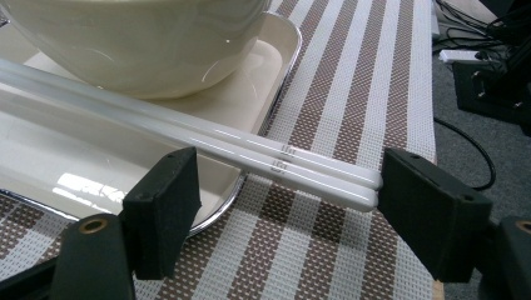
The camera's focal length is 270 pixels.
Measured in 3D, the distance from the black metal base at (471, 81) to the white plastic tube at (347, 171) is 1334 millimeters.
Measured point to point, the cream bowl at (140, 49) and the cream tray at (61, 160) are 67 millimeters apart.
